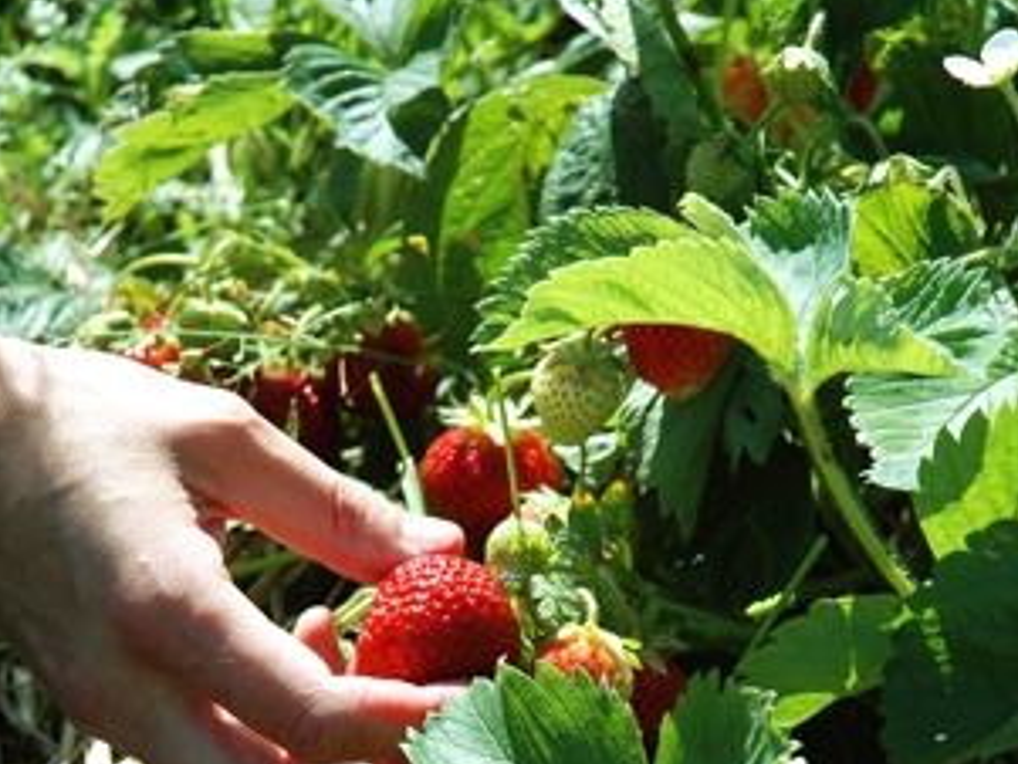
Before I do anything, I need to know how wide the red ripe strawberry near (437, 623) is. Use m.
0.035 m
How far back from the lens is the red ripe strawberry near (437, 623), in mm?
489 mm
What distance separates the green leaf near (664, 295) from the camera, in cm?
42.7 cm
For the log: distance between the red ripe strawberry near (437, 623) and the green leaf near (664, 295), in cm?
9.7 cm
